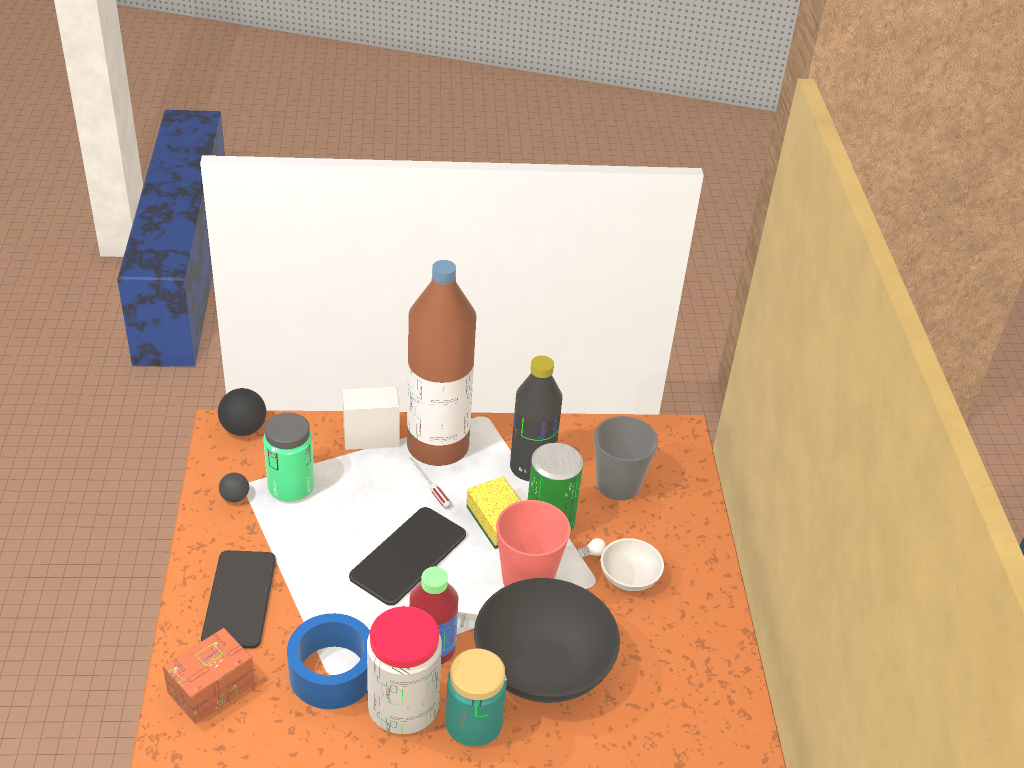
Input: Any idea how far the bottle seen at (440, 370) is from the plug seen at (469, 607)?
Output: ~0.31 metres.
Input: Any idea how far the can seen at (557, 478) is from the box seen at (371, 418)?
Output: ~0.30 metres.
Input: Any idea how far the spot at pixel (426, 688) is from the spot at pixel (181, 657)?
Output: ~0.29 metres.
